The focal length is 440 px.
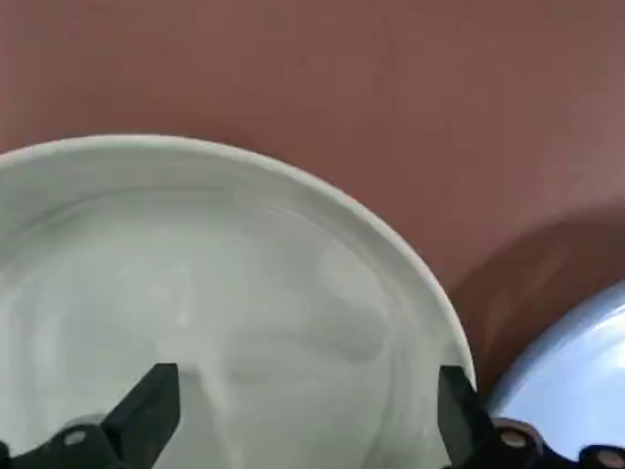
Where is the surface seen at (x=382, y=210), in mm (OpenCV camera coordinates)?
(24, -8, 147)

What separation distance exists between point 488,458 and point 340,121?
9.8 centimetres

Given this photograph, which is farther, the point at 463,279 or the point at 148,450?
the point at 463,279

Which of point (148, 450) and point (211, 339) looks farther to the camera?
point (211, 339)

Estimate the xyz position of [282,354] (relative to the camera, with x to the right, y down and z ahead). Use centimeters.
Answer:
(-1.0, 4.2, 15.6)

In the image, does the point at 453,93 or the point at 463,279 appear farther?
the point at 463,279

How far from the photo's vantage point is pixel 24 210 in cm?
13.3

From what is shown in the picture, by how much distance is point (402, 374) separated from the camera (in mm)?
154

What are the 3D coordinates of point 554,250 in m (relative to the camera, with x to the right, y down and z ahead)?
(0.088, 0.006, 0.156)

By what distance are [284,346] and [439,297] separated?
5.6 centimetres

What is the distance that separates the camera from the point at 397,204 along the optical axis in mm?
147

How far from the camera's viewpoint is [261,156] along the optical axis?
128 mm

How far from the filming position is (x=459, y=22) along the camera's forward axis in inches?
5.10

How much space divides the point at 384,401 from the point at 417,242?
0.192ft

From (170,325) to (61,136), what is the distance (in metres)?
0.068

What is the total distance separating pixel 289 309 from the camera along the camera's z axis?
0.151m

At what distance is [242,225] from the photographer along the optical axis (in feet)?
0.465

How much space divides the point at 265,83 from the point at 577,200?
114mm

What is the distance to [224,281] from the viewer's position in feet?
0.484

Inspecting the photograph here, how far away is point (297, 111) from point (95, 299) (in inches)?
3.53

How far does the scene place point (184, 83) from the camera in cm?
13.1
